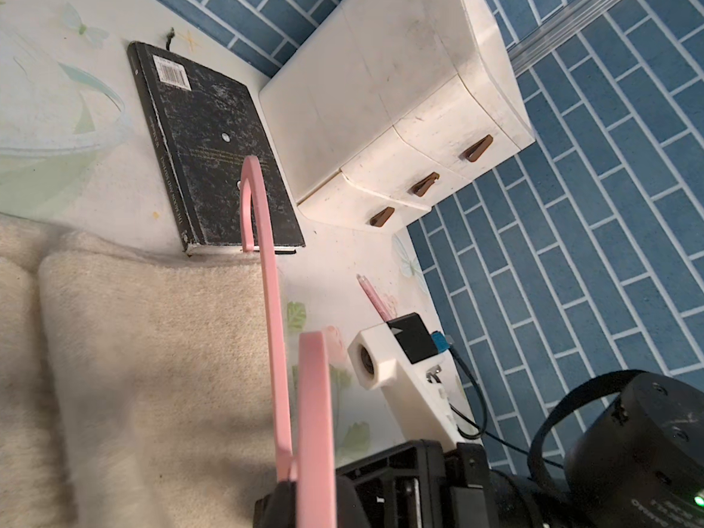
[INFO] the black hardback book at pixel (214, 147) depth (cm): 39.3
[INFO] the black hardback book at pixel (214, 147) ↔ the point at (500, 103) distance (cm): 30.9
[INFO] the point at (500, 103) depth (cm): 45.2
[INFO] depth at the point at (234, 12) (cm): 54.1
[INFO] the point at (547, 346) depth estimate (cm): 68.9
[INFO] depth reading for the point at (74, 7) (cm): 34.7
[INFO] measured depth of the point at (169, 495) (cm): 21.1
